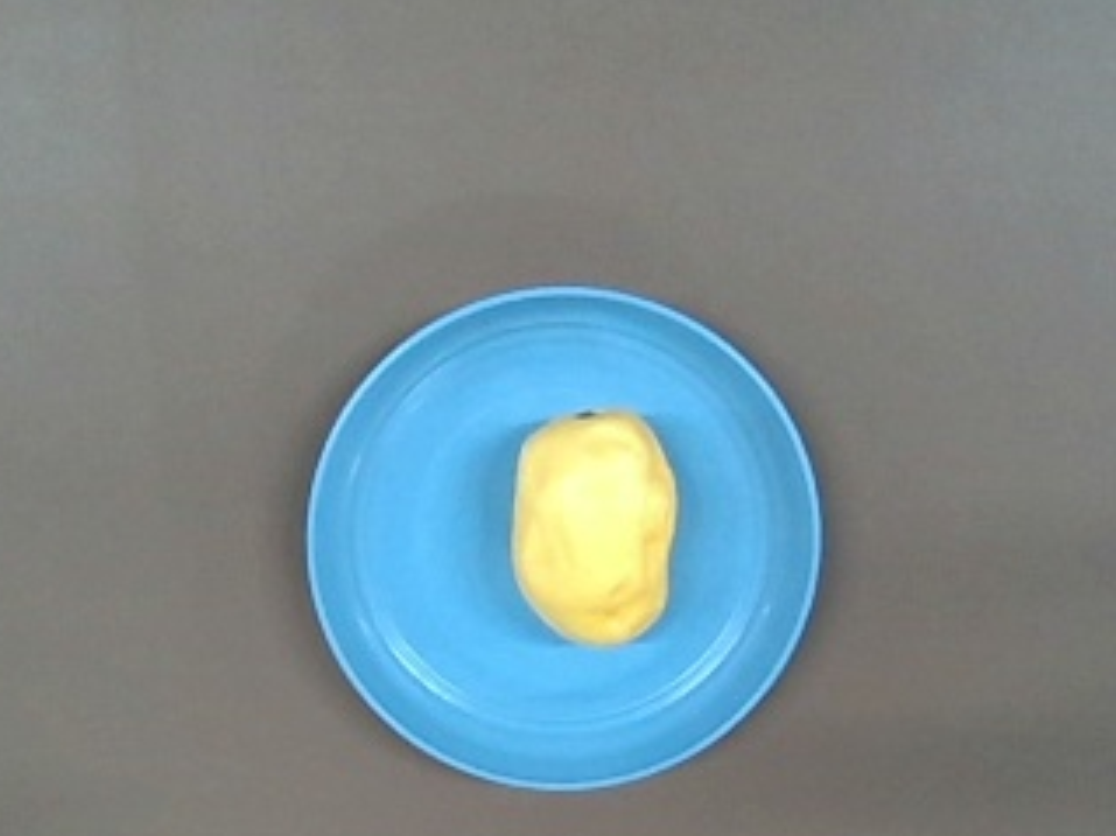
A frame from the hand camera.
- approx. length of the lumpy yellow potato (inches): 3
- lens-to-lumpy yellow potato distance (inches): 19
